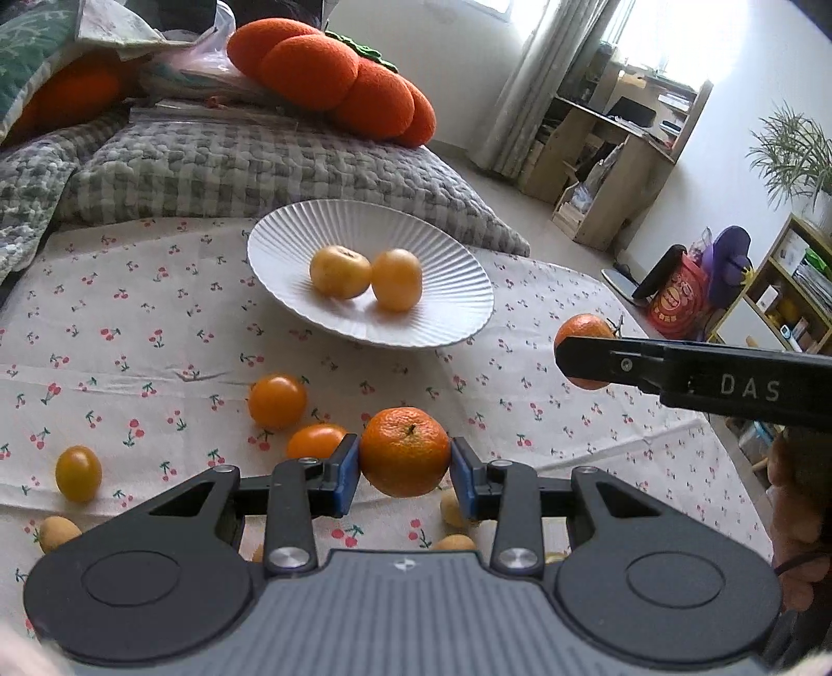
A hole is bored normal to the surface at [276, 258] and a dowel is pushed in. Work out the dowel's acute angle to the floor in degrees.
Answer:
64 deg
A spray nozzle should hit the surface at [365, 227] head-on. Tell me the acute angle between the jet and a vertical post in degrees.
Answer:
28 deg
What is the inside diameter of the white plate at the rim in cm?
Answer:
19.6 centimetres
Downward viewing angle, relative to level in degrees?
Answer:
39 deg
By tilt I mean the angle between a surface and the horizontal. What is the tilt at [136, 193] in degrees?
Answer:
74 deg
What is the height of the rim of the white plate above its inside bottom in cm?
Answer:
3.4 centimetres
